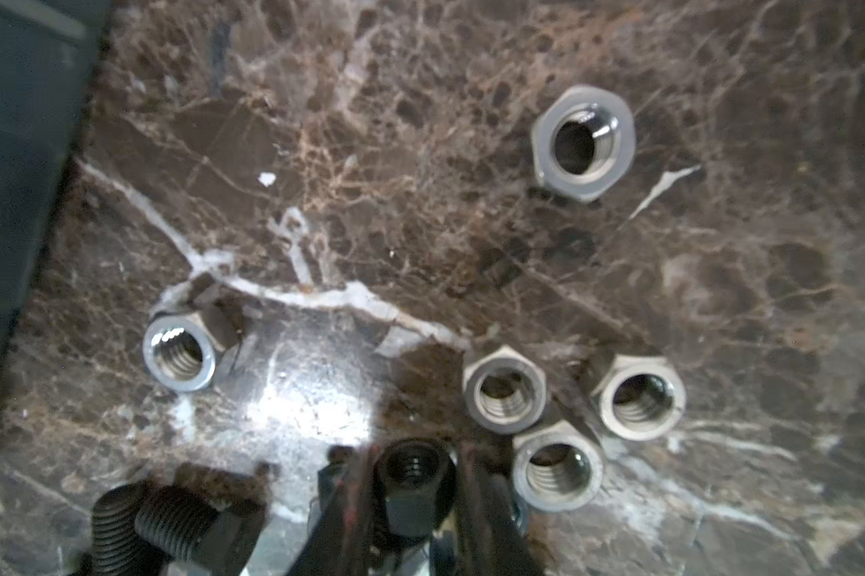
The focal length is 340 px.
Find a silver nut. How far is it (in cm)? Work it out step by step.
Location: (583, 133)
Edges: (534, 124), (632, 160)
Span in the image = sqrt((632 - 534)**2 + (160 - 124)**2) = 104 px
Real span ~ 2.3 cm
Depth = focal length * real span / span in the image = 340 * 2.3 / 104 = 7.5 cm
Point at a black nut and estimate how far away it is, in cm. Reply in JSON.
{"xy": [413, 468], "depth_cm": 9.3}
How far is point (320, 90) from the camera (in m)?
0.086
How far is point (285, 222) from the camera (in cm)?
9.3
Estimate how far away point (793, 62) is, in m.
0.076
